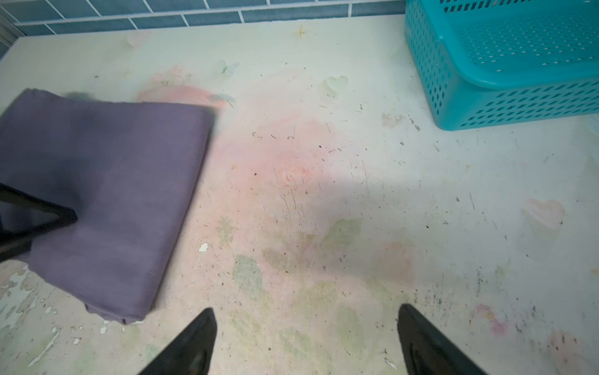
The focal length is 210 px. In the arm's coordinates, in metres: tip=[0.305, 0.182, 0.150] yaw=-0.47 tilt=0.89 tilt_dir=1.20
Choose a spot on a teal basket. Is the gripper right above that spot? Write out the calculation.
Teal basket: at (506, 57)
Spot straight below the gripper: (318, 302)
Offset right in the image ≈ 0.285 m
Offset up in the image ≈ 0.307 m
Image right, in the arm's axes = (cos(yaw), sin(yaw)) = (cos(-0.47), sin(-0.47)) = (0.892, -0.453)
Image up, in the arm's axes = (-sin(yaw), cos(yaw)) = (0.453, 0.892)
Move = offset right × image right + offset up × image up = 0.285 × (0.892, -0.453) + 0.307 × (0.453, 0.892) = (0.393, 0.145) m
New position = tip + move = (0.305, 0.182) + (0.393, 0.145) = (0.698, 0.327) m
Distance to move = √(0.393² + 0.145²) = 0.419 m
Lined up (within 0.02 m)? 0.419 ≥ 0.02, so no
